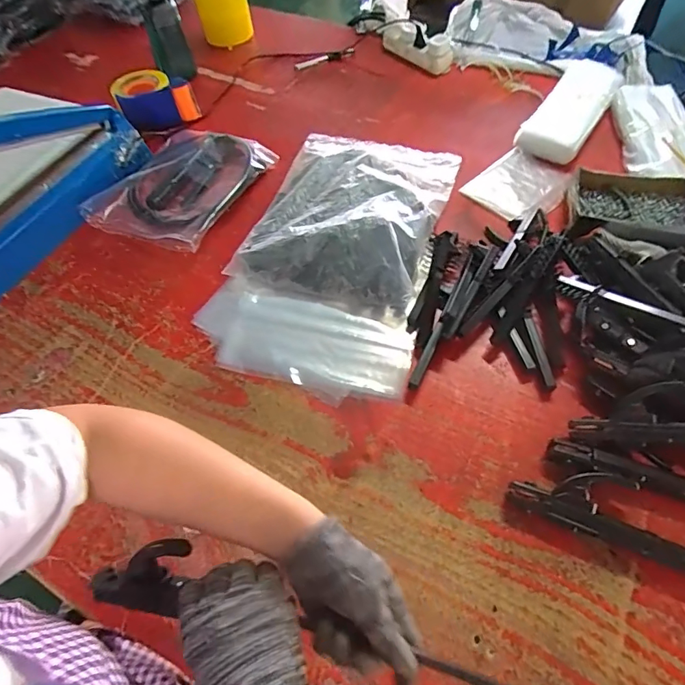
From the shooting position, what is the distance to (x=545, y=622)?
0.453 m

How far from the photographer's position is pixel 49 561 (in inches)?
19.68

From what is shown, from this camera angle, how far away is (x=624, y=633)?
442 millimetres

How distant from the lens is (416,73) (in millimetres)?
999

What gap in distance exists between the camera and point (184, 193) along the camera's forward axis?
80.8 cm

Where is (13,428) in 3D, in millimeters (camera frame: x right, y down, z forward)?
(-235, 62, 327)

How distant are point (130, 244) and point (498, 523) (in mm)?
688

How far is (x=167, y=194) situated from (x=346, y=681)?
0.751m

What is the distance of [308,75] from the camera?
3.334 ft

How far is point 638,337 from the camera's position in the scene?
554 millimetres

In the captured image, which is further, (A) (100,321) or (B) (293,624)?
(A) (100,321)

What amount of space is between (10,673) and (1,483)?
4.21 inches

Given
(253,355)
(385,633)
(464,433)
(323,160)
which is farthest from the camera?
(323,160)

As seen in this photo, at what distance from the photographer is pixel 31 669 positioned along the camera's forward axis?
0.812ft

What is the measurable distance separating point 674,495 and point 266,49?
119.8 cm

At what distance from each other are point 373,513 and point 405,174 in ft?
1.840

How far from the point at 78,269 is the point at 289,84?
0.611 m

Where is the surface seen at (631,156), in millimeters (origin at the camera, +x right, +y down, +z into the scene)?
(512, -330, 812)

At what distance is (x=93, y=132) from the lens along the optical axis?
31.15 inches

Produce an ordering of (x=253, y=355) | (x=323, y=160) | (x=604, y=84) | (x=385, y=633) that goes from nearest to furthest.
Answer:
(x=385, y=633) → (x=253, y=355) → (x=323, y=160) → (x=604, y=84)

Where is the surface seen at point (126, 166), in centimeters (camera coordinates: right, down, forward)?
(-39.2, -32.0, 83.0)

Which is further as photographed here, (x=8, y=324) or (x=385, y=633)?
(x=8, y=324)
